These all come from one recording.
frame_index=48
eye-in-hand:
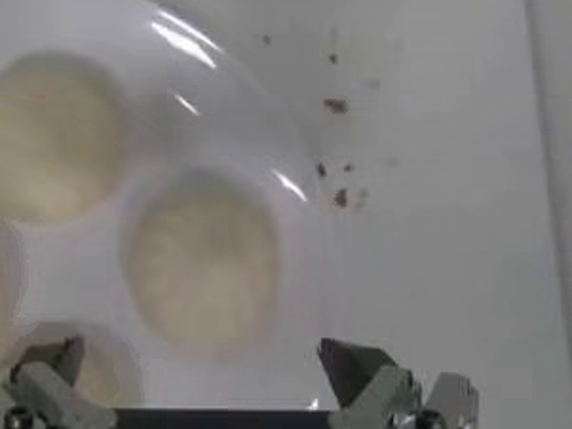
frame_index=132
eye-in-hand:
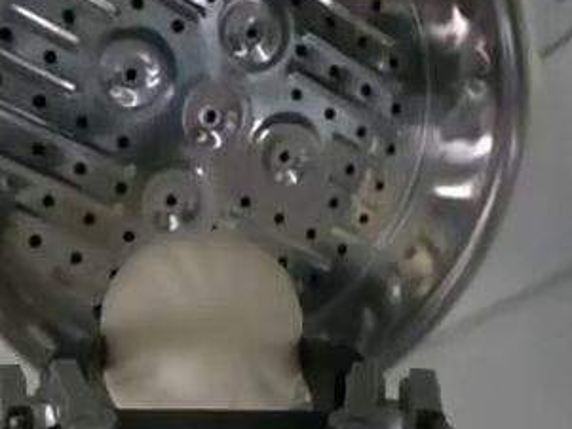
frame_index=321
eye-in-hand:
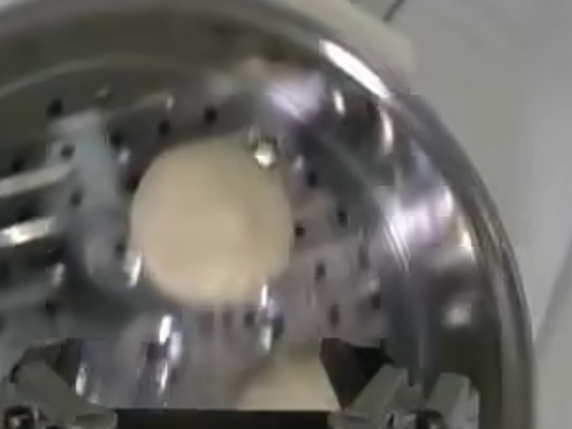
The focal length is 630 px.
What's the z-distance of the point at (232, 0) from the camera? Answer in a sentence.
The camera is 0.258m from the point at (232, 0).

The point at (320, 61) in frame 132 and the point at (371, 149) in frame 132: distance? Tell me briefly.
0.063m or so.

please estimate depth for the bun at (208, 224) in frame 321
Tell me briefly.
About 0.266m.

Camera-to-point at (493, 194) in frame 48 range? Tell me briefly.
0.431m.

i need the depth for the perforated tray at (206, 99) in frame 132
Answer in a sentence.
That's 0.346m.

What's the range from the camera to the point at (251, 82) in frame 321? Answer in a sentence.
It's roughly 0.306m from the lens.

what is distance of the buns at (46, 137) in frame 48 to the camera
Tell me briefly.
Approximately 0.316m.

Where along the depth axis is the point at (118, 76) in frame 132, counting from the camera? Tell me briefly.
Roughly 0.320m.

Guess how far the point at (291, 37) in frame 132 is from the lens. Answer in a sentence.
It's about 0.360m away.

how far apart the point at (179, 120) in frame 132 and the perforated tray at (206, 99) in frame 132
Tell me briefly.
Roughly 0.019m in a straight line.

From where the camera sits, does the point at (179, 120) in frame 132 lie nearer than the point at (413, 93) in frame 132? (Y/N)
Y

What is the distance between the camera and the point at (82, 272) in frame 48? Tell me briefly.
Depth: 0.318m.

